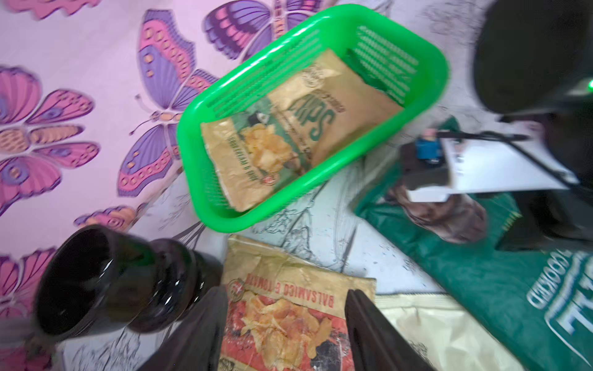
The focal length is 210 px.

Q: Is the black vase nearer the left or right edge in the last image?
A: left
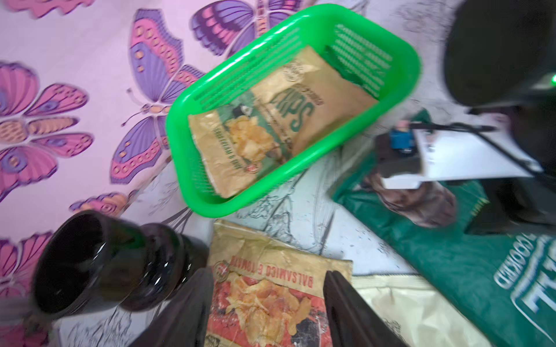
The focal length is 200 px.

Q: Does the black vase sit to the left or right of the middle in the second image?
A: left
